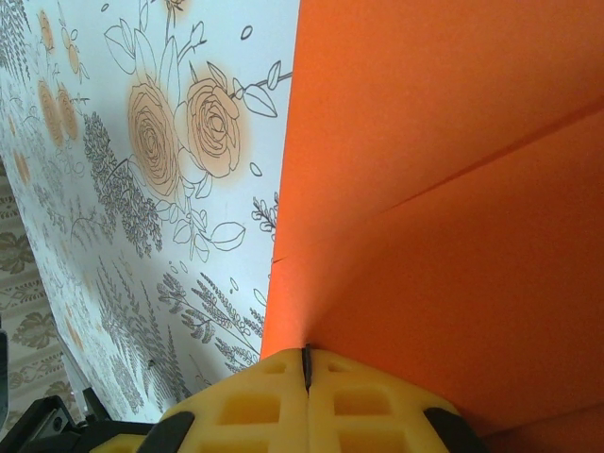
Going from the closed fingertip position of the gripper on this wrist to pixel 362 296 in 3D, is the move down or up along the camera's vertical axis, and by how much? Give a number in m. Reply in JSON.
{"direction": "up", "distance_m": 0.021}

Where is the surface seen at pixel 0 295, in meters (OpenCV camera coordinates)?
(-0.475, 0.109, 0.568)

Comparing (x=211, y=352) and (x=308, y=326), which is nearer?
(x=308, y=326)

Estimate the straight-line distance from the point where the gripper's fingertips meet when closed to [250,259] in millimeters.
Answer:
32

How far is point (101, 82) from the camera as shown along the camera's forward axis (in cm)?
14.8

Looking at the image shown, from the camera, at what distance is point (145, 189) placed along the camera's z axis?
0.14 metres

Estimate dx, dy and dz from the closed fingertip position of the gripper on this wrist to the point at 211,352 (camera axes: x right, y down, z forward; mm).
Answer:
(-37, 13, 48)

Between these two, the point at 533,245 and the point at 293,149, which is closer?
the point at 533,245

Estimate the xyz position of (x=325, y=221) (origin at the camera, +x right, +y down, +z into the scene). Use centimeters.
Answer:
(0.4, -0.1, 7.6)

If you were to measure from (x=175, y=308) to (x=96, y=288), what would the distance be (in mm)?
145

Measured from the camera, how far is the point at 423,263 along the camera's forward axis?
6.2 centimetres

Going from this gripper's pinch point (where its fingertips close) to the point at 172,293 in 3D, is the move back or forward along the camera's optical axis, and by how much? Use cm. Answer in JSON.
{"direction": "forward", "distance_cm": 6.1}

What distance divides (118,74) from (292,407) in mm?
130

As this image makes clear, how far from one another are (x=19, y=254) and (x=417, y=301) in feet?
2.28

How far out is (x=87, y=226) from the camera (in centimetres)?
23.6

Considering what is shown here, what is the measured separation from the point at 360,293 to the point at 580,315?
0.118ft

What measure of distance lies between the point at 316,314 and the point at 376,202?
0.03 meters

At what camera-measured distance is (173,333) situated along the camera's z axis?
170 millimetres

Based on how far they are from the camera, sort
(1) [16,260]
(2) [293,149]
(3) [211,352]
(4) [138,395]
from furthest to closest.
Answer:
(1) [16,260], (4) [138,395], (3) [211,352], (2) [293,149]

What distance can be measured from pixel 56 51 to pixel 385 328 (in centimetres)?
20.7

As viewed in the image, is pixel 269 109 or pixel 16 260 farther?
pixel 16 260

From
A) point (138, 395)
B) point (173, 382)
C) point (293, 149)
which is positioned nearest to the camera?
point (293, 149)

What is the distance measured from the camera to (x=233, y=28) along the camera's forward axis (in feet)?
0.27

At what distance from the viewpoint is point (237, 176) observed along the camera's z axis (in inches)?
3.79

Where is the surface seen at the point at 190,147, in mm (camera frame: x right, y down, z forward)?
(-34, -23, 110)

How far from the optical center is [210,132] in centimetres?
10.0

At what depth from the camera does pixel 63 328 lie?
0.51m
